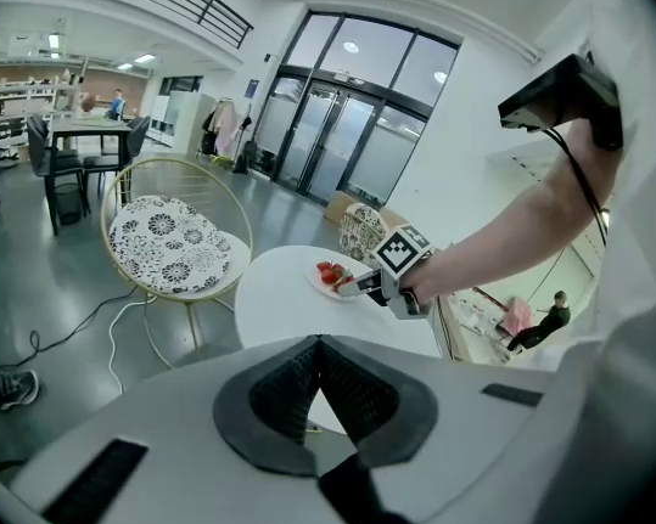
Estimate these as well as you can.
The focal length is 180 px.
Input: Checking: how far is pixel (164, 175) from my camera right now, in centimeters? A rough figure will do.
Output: About 202 centimeters.
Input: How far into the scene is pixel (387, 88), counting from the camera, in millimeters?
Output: Around 2616 millimeters.
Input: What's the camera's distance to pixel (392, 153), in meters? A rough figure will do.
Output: Looks like 3.16 meters.
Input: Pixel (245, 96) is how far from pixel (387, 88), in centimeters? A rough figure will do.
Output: Close to 309 centimeters.
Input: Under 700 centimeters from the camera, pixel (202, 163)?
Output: yes
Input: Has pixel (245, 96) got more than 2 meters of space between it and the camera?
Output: yes
